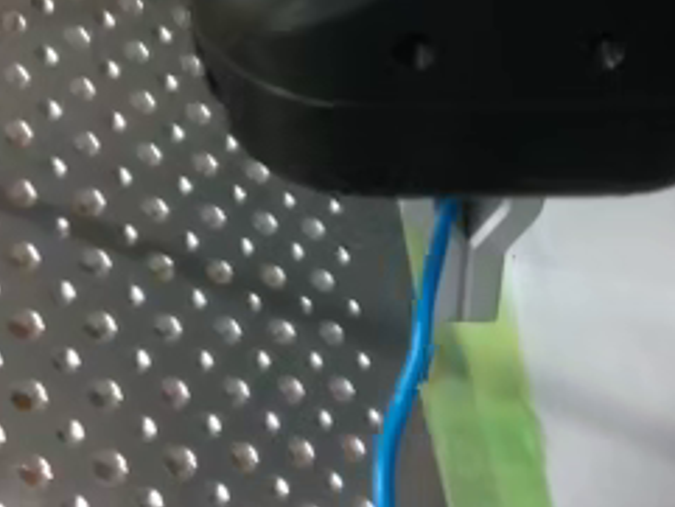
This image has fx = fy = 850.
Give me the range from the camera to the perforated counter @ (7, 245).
Seen from the camera, the perforated counter @ (7, 245) lies at a depth of 24.7 cm.

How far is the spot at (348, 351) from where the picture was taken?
The spot at (348, 351) has a depth from the camera of 29.7 cm.

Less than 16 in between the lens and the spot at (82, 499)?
Yes

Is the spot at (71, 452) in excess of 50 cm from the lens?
No

